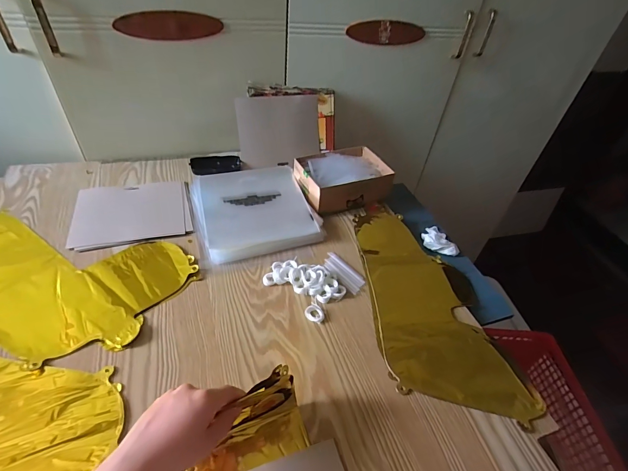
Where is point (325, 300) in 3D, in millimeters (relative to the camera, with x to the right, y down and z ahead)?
(19, 107, 555)

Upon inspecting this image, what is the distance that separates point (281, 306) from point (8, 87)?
3.375 ft

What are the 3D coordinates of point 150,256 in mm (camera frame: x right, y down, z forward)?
(-284, 37, 592)

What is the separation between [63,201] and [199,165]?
0.273m

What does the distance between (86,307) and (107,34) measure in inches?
20.41

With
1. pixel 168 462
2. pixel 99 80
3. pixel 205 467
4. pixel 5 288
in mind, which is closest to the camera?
pixel 168 462

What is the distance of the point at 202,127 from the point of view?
32.78 inches

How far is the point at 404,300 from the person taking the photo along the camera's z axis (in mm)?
566

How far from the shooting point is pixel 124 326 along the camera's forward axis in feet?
1.602

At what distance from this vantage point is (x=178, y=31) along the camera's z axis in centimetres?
67.0

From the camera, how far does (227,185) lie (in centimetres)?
72.3

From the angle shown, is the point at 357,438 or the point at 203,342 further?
the point at 203,342

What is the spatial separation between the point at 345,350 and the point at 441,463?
175 mm

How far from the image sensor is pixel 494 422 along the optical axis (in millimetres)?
445

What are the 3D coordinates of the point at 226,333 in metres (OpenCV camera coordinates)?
(-0.130, 0.145, 0.502)

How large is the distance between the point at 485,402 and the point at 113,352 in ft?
1.694

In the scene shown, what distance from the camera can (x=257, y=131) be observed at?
2.647 ft

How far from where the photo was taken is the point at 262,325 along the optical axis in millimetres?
516

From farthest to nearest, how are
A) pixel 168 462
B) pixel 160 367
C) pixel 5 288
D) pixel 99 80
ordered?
pixel 99 80 → pixel 5 288 → pixel 160 367 → pixel 168 462

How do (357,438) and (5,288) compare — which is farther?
(5,288)

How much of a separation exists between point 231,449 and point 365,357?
0.210 meters

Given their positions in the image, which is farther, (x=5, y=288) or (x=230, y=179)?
(x=230, y=179)

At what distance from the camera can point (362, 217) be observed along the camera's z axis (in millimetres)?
726
